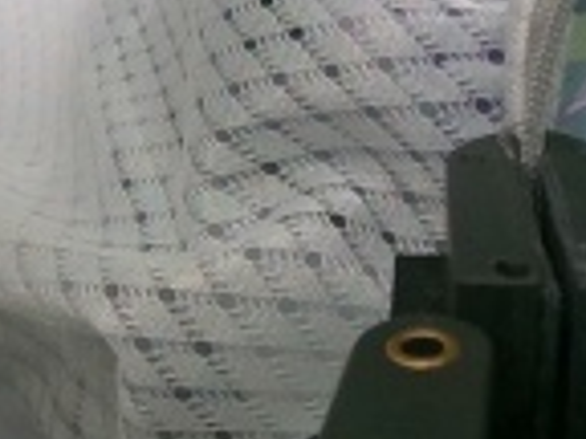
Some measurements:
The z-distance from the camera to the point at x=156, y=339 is 136mm.
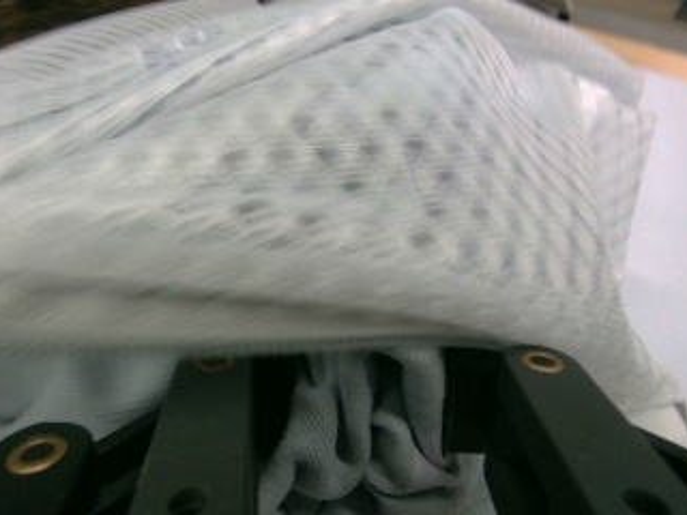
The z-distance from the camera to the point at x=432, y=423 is 86mm.
